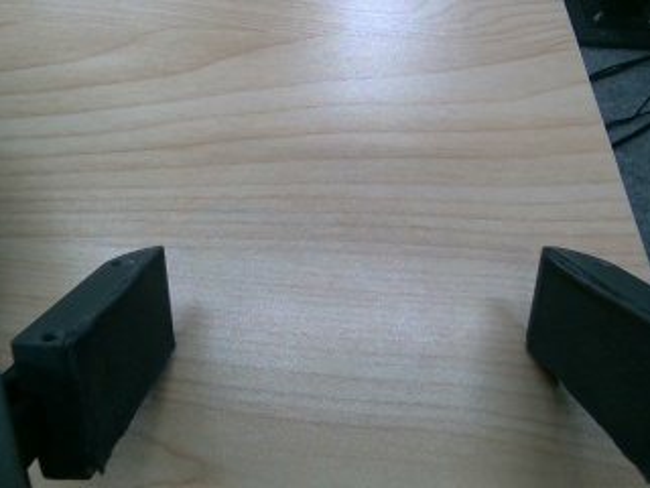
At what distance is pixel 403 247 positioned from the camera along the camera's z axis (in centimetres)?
11.4

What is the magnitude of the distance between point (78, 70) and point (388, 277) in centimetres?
12.2

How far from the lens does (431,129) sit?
0.13 meters

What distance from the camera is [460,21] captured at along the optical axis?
0.516ft

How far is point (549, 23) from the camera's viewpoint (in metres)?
0.16

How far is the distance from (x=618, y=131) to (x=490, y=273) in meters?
1.18

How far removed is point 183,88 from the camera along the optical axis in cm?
14.0

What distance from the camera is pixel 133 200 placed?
0.12m

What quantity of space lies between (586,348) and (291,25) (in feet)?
0.45

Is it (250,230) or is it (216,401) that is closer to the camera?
(216,401)

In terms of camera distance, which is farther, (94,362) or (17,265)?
(17,265)

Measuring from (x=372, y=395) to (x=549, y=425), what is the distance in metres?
0.04

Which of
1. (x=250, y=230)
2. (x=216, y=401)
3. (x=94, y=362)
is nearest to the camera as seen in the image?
(x=94, y=362)

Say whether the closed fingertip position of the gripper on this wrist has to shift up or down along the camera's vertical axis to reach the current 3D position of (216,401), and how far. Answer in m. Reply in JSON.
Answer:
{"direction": "down", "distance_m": 0.028}

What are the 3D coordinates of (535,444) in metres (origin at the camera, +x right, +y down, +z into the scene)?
(0.044, 0.042, 0.093)

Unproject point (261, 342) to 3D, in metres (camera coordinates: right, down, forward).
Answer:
(-0.015, 0.023, 0.102)

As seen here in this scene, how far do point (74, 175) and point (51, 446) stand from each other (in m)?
0.08

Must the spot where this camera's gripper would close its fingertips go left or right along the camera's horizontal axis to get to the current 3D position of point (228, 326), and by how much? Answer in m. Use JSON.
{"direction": "left", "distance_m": 0.029}

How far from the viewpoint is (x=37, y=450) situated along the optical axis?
0.06 metres

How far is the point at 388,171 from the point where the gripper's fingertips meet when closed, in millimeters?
32

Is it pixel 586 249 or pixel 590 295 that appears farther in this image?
pixel 586 249

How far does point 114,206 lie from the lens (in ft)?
0.39

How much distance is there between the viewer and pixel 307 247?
0.11 m

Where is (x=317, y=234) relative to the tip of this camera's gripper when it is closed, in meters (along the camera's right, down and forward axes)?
(-0.008, -0.009, 0.003)

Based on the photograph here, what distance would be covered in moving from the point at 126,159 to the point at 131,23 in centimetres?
6.2

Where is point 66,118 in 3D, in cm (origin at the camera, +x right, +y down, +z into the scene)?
(-8.0, -3.8, 13.3)

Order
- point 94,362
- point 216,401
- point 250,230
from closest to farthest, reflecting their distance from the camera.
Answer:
1. point 94,362
2. point 216,401
3. point 250,230
